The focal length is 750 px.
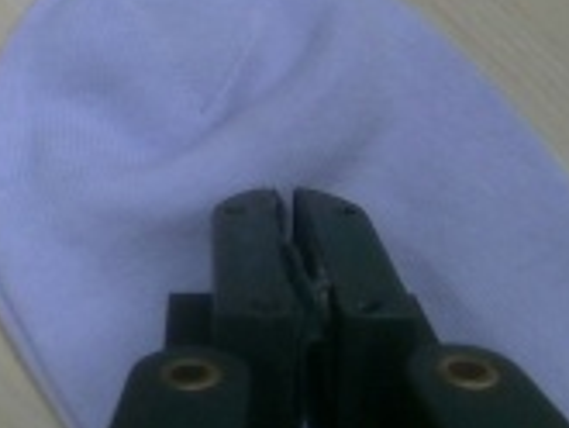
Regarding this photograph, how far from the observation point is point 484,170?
0.12m

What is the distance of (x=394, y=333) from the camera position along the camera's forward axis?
7.0 cm

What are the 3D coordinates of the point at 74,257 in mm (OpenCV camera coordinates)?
(-32, 7, 112)

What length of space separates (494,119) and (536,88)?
0.01 meters

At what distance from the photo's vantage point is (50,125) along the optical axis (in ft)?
0.40

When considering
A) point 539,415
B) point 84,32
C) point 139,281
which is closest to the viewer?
point 539,415

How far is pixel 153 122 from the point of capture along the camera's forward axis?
111mm

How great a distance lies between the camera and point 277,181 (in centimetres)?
10.6

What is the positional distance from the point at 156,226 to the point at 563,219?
0.221ft

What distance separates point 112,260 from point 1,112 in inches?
1.52

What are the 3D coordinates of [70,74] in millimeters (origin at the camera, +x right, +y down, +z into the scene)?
(-37, -24, 125)

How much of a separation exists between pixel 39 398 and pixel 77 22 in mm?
64

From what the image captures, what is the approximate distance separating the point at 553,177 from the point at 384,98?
0.104ft

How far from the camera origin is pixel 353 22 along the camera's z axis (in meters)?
0.13

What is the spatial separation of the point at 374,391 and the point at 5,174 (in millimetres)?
75

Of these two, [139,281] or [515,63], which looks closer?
[139,281]

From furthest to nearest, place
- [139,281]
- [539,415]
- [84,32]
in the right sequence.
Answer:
[84,32] > [139,281] > [539,415]

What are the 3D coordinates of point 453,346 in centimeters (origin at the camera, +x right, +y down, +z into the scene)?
(1.5, 1.2, 6.9)

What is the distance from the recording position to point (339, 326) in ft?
0.23

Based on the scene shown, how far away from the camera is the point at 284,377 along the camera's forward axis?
0.230ft

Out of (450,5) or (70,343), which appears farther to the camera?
(450,5)

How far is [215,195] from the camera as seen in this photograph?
0.338 feet

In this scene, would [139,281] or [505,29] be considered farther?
[505,29]
